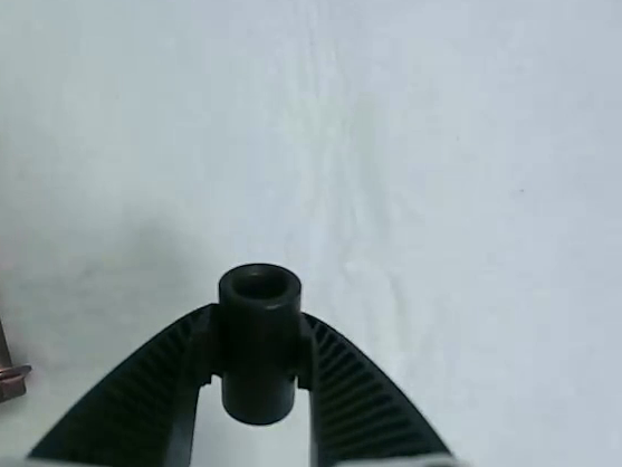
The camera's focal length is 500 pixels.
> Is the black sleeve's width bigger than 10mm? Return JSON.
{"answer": true}
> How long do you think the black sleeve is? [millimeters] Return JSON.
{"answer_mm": 43}
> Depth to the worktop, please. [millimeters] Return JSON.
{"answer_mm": 182}
